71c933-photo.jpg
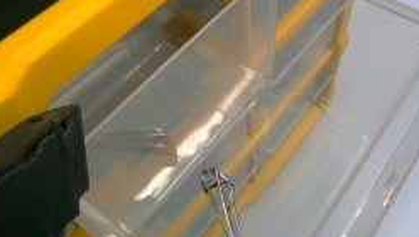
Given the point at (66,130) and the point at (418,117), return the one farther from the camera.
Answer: It would be the point at (418,117).
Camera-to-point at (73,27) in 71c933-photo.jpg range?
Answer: Roughly 10.7 cm.
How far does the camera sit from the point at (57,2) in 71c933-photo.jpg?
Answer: 11.0 cm, roughly.
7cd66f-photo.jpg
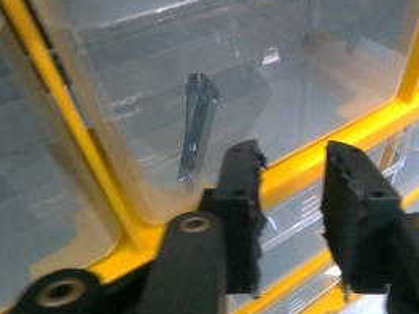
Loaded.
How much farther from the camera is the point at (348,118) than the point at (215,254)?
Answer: by 6.7 cm
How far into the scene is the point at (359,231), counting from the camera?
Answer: Approximately 7.3 cm.
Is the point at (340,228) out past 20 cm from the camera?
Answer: no
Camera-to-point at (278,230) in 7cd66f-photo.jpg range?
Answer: About 12.2 cm.
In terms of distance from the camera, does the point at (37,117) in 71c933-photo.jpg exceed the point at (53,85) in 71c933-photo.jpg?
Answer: no
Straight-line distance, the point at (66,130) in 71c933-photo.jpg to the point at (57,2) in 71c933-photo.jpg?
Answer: Roughly 4.9 cm in a straight line.
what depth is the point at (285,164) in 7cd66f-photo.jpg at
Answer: I'd estimate 11.1 cm.
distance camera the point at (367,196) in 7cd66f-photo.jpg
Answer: That's 7.1 cm.
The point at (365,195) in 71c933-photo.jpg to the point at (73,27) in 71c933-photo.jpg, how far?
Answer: 9.3 cm
